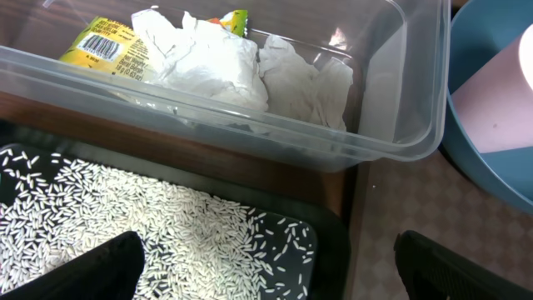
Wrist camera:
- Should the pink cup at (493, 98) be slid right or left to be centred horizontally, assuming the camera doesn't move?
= left
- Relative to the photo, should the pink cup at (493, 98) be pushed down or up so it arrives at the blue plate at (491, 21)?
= up
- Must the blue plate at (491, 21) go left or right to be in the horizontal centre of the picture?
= left
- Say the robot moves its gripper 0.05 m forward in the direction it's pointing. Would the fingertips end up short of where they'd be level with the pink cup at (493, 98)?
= Yes.
